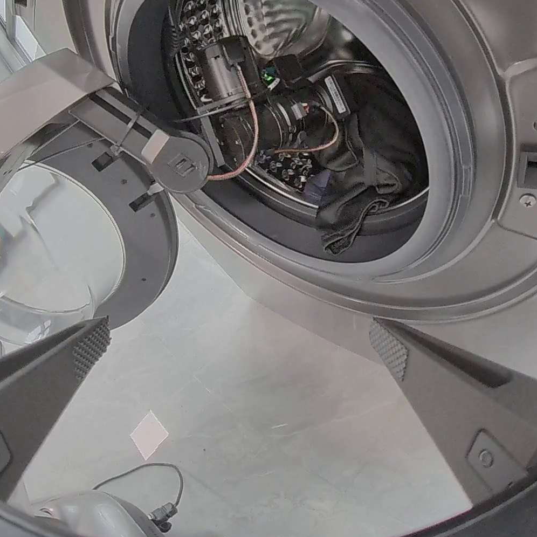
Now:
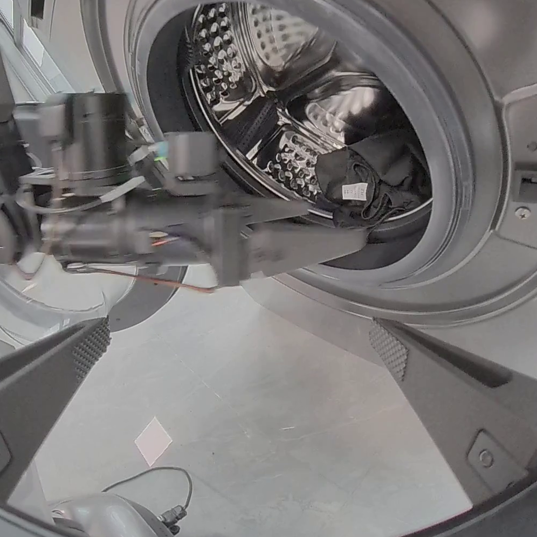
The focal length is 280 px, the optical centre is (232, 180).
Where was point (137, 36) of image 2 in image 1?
[117, 16]
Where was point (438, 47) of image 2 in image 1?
[434, 12]
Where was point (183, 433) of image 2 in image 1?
[174, 429]
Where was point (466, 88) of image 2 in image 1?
[465, 58]
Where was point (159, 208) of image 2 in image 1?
moved
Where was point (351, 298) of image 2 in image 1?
[343, 292]
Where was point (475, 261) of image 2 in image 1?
[475, 253]
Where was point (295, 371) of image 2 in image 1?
[287, 366]
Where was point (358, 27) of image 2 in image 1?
out of view
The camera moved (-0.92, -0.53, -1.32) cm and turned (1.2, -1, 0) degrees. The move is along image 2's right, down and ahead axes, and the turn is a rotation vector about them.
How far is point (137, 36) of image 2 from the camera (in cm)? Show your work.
Same point in image 1: (117, 16)
Lens distortion: too large to triangulate
Depth by eye ≈ 21.2 cm
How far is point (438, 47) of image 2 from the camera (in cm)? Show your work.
Same point in image 1: (434, 12)
Lens distortion: too large to triangulate
Depth by eye ≈ 9.3 cm
